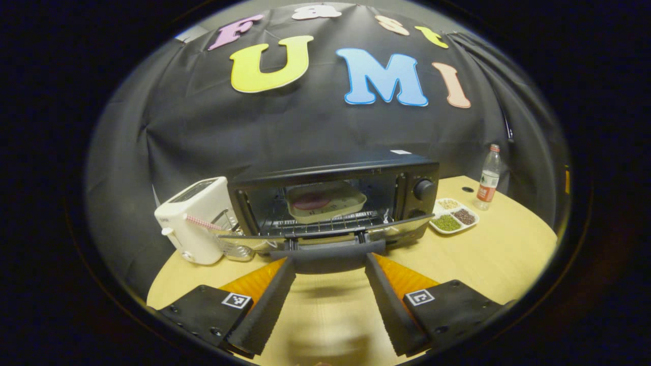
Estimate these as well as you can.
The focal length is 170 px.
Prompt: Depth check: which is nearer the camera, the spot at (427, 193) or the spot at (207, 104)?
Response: spot at (427, 193)

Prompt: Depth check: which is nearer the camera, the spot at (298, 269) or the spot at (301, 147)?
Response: spot at (298, 269)

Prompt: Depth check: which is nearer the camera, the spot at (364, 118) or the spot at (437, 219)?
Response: spot at (437, 219)

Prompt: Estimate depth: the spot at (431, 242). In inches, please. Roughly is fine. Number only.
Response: 11

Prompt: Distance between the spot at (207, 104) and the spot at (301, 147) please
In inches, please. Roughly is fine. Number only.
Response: 18

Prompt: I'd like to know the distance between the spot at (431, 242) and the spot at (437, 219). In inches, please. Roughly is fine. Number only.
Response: 3

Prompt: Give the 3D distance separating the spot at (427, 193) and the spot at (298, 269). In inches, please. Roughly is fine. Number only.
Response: 9

